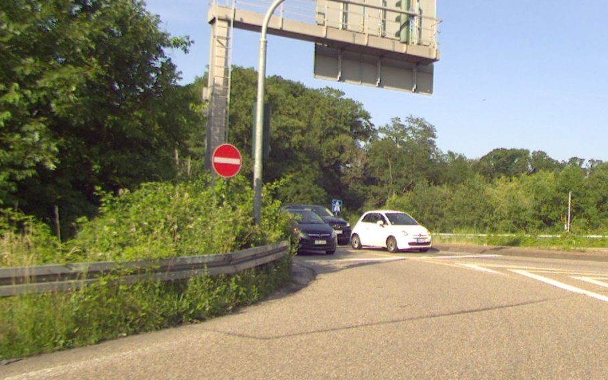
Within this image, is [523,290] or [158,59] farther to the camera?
[158,59]

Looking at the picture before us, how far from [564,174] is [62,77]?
192 ft

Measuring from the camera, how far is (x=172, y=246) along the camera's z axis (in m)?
9.67

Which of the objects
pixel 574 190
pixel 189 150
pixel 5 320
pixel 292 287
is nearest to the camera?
pixel 5 320

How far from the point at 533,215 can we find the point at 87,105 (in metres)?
62.2

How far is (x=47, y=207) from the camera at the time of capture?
13454 millimetres

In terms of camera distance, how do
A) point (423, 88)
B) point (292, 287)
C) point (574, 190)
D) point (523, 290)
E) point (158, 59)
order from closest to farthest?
point (523, 290) → point (292, 287) → point (158, 59) → point (423, 88) → point (574, 190)

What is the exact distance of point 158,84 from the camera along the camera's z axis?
47.4ft

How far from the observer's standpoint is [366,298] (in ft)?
36.2

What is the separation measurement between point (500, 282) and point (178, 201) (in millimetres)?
6403

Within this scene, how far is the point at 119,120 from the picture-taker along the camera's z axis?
13.7 m

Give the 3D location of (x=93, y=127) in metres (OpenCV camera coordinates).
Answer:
(-4.31, -1.25, 14.35)

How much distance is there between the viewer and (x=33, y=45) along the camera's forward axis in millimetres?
14542

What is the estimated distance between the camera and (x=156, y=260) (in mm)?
9036

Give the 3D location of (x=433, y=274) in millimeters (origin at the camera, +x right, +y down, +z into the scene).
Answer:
(2912, 1825, 14723)

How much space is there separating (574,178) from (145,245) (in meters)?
59.7

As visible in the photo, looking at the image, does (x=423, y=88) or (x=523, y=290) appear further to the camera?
(x=423, y=88)

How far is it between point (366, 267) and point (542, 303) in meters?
6.75

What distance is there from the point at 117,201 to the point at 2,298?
15.3 ft

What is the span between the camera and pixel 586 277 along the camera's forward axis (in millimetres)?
13783

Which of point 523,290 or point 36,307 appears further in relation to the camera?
point 523,290

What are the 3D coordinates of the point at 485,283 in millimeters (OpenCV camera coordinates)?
(3569, 1772, 12774)

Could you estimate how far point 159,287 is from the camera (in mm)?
9178
